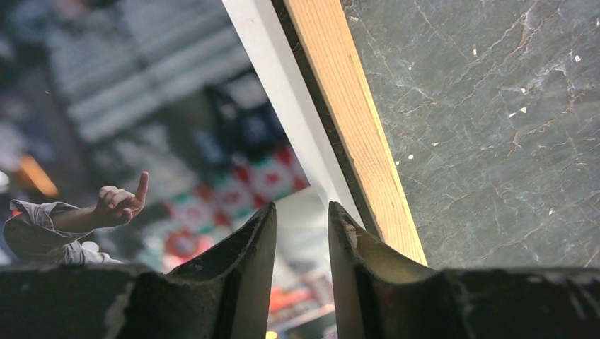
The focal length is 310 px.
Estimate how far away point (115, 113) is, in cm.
12.7
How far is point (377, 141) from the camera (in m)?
0.130
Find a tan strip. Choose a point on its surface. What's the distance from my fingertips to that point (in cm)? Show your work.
Where the fingertips would meet: at (300, 208), depth ≈ 14.9 cm
Tan strip: at (321, 34), depth ≈ 11.0 cm
Forward = object depth - fingertip depth = 11.0 - 14.9 = -3.9 cm
Right of the fingertips ≈ 0.8 cm
Down from the fingertips ≈ -6.8 cm
Straight-line distance = sqrt(forward^2 + right^2 + down^2) = sqrt((-3.9)^2 + 0.8^2 + (-6.8)^2) = 7.9 cm
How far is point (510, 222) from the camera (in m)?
0.184
